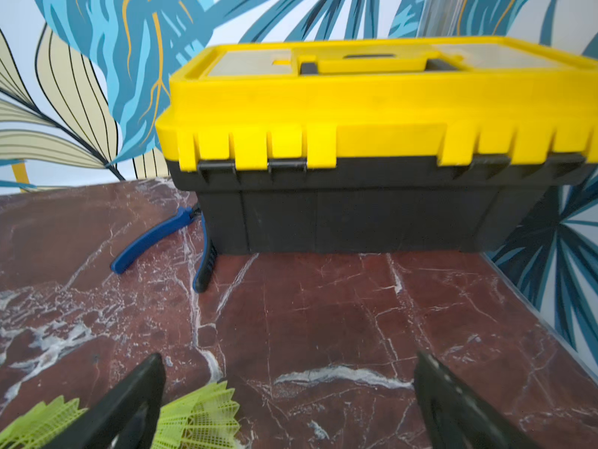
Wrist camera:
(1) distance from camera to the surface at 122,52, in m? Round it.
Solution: Depth: 0.34m.
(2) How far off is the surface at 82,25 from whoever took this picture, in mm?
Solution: Around 316mm.
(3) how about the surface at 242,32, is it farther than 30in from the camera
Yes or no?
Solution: No
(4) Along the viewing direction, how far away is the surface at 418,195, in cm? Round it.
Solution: About 24cm from the camera.
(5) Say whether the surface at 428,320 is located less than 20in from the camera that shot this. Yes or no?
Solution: Yes
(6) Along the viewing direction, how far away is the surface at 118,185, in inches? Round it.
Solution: Somewhere near 16in.
